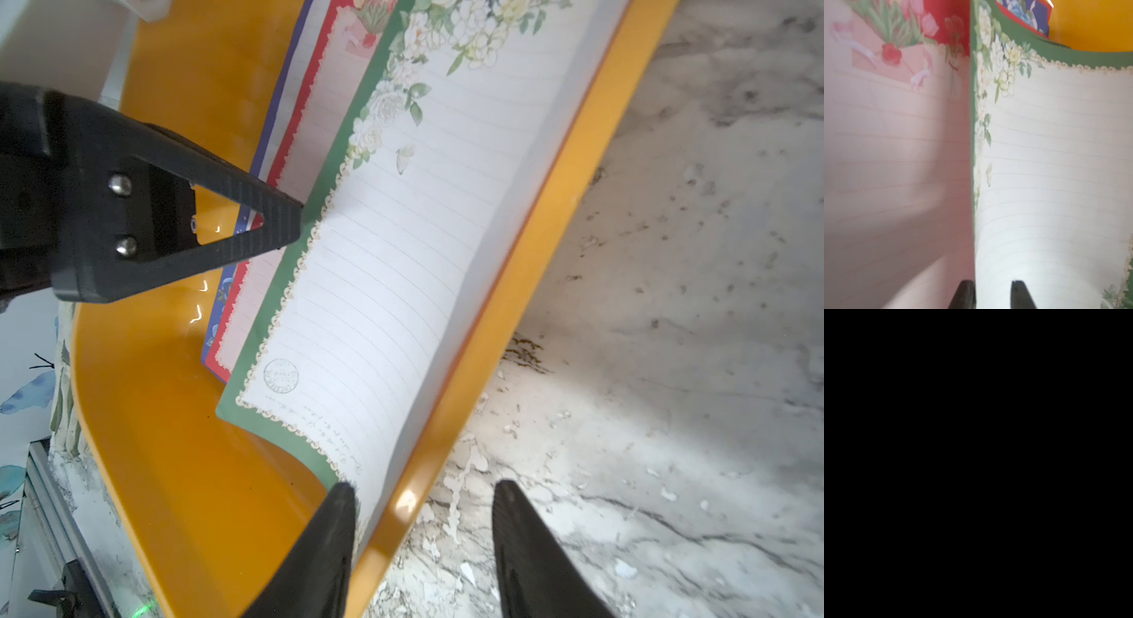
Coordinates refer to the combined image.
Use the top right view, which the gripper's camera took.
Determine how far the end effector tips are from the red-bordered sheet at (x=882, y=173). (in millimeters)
66 millimeters
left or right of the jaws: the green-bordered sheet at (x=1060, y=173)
right
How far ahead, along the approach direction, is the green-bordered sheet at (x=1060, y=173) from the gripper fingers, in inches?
2.3 inches
